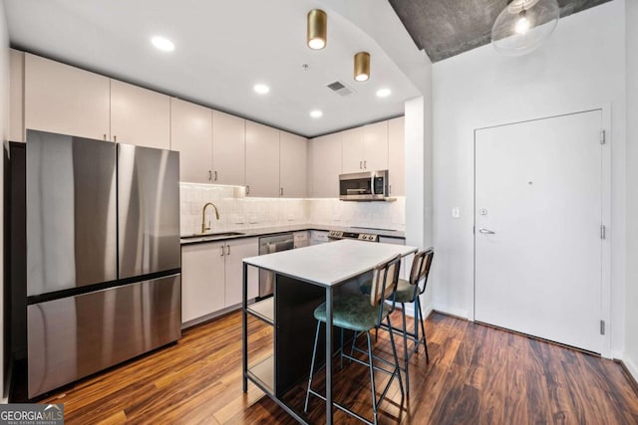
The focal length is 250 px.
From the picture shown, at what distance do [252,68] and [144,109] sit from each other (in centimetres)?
118

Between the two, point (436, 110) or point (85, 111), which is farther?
point (436, 110)

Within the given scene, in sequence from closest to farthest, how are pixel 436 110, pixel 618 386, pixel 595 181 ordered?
pixel 618 386, pixel 595 181, pixel 436 110

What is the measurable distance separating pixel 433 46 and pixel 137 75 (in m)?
2.94

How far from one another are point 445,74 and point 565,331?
2.86 m

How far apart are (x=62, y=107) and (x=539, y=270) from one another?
4.41 m

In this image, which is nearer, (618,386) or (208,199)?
(618,386)

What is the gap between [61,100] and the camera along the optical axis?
80.0 inches

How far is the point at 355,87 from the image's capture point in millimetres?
2590

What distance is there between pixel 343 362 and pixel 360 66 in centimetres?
236

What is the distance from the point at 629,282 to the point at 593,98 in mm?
1532

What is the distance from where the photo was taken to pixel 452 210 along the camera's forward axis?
291 centimetres

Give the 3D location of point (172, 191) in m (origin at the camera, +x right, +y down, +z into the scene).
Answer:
(-1.34, -0.19, 2.33)

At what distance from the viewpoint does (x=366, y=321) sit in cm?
150

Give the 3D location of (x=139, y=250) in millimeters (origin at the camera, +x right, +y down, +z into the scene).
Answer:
(-1502, 316, 2115)

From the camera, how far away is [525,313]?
250 cm

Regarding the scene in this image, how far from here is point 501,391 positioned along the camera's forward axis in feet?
5.74

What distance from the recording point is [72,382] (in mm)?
1827

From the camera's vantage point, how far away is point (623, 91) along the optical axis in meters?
2.04

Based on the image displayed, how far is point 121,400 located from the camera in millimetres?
1690

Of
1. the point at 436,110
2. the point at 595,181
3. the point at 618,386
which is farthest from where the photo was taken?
the point at 436,110

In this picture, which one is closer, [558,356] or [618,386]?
[618,386]

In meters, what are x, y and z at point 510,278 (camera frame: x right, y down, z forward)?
(1.94, 0.67, 2.57)
